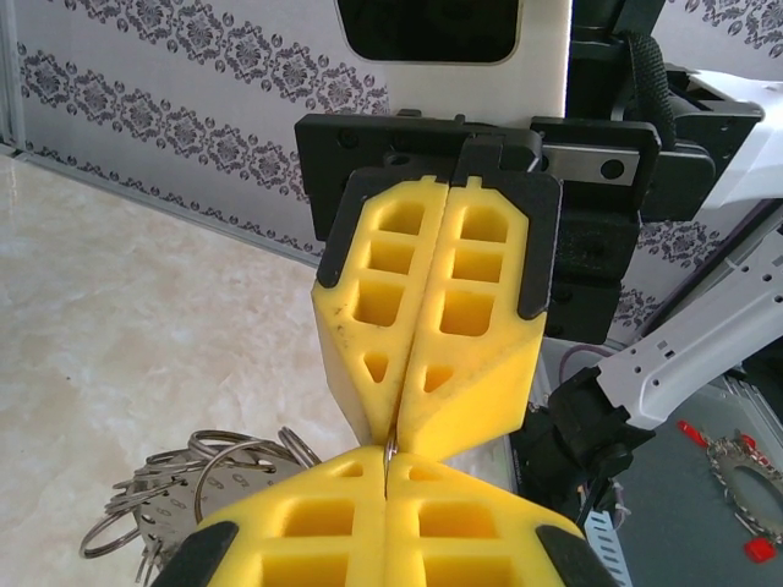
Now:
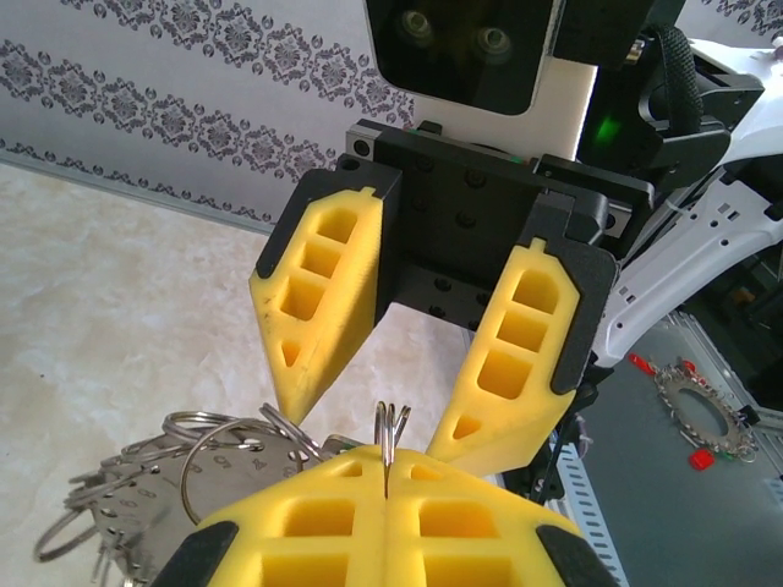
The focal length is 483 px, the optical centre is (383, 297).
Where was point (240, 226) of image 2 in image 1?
[280, 253]
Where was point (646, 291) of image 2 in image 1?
[689, 346]
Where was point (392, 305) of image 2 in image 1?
hidden
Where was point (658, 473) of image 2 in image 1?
[706, 559]
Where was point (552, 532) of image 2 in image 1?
on the gripper
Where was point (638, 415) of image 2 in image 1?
[684, 489]
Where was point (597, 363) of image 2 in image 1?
[630, 422]
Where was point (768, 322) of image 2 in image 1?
out of view
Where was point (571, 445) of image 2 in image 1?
[606, 514]
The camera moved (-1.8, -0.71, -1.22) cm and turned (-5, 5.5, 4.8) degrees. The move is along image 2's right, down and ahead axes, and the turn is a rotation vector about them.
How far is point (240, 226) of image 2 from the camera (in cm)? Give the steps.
Same point in image 1: (280, 253)
Lens distortion: small
Corrected for the turn = (280, 253) rotated by (5, -5.5, -4.8) degrees = (224, 219)
Disparity in x = 224 - 240 = -16 px
Pixels from centre = 224 - 383 = -159 px
Depth = (focal length * move right - pixels from centre * move ahead) / disparity = (483 * (-1.8) - (-159) * (-1.22)) / (-16) = (-869.4 - 193.98) / (-16) = -1063.38 / (-16) = 66.5 cm
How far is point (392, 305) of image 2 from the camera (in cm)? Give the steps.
Same point in image 1: hidden, so can't triangulate
Depth by eye ~ 65.1 cm
